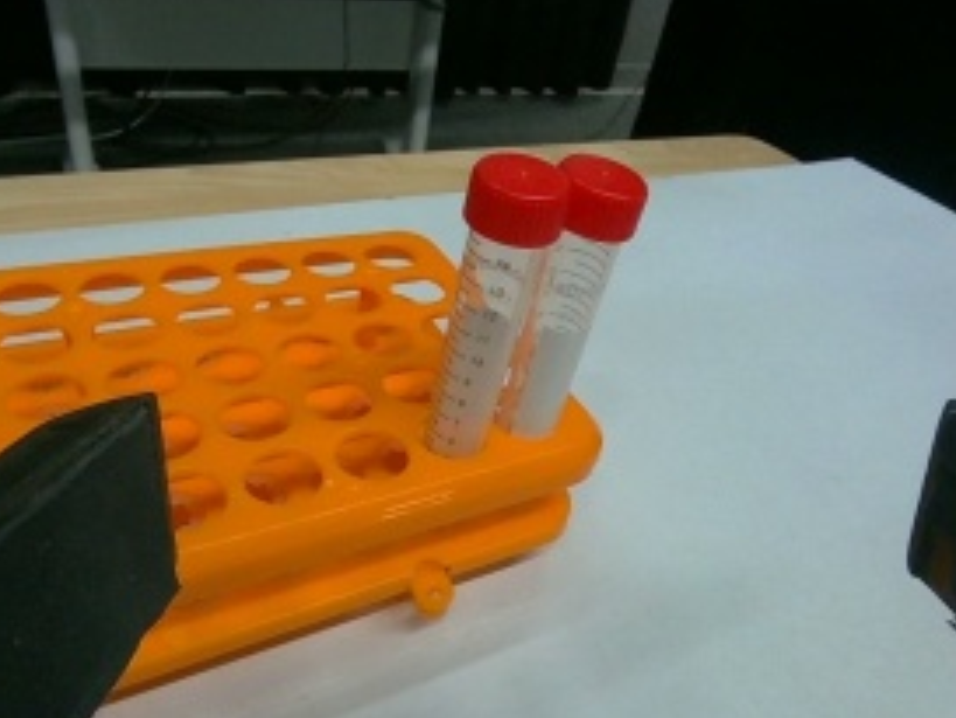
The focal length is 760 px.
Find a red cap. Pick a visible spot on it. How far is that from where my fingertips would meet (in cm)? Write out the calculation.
Where the fingertips would meet: at (533, 447), depth ≈ 11.4 cm
Red cap: at (516, 183), depth ≈ 15.0 cm
Ahead = object depth - fingertip depth = 15.0 - 11.4 = 3.6 cm
Right of the fingertips ≈ 0.0 cm
Down from the fingertips ≈ -5.0 cm
Total distance = sqrt(ahead^2 + right^2 + down^2) = sqrt(3.6^2 + 0.0^2 + (-5.0)^2) = 6.2 cm
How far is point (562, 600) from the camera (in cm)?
22.3
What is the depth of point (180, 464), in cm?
17.6
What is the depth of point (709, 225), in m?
0.450
